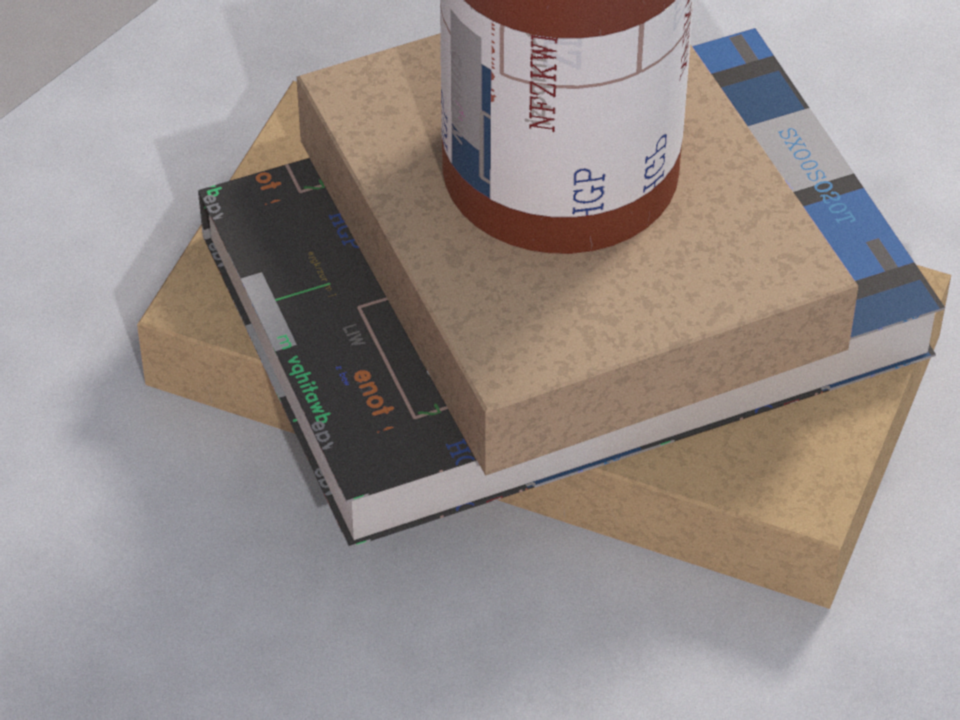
Camera distance of the spot at (750,112)? [metres] Return JSON. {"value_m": 0.853}
What's the distance from my viewpoint to the box at (584,314)? [metres] Return JSON. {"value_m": 0.765}
Depth estimate for the spot at (359,368), please. [metres] Return JSON. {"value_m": 0.790}
What's the camera depth reading for the spot at (379,351)? [metres] Return JSON. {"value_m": 0.794}
